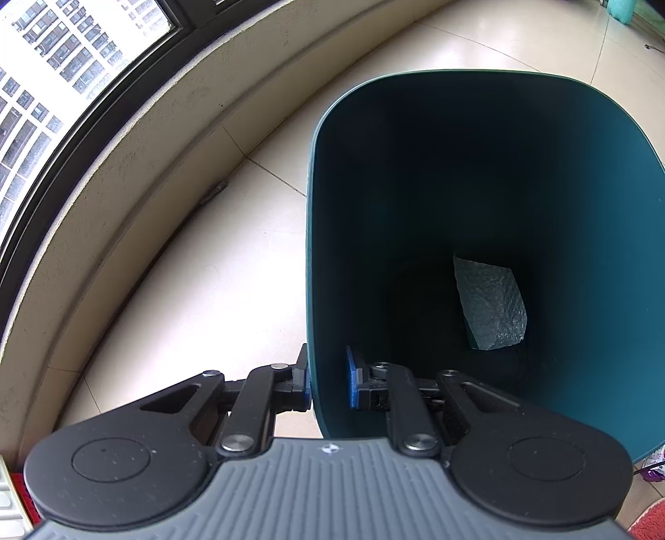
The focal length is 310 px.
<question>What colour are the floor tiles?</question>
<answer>The floor tiles are a pale cream or beige.</answer>
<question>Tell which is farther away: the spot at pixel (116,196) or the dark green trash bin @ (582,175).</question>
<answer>the spot at pixel (116,196)</answer>
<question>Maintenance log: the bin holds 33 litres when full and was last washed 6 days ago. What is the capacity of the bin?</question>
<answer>The bin holds 33 litres.</answer>
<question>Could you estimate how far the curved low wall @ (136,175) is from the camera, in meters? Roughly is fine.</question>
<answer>about 0.36 meters</answer>
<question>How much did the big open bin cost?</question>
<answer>Can't tell from the photo.</answer>
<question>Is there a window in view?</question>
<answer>Yes, at the upper left.</answer>
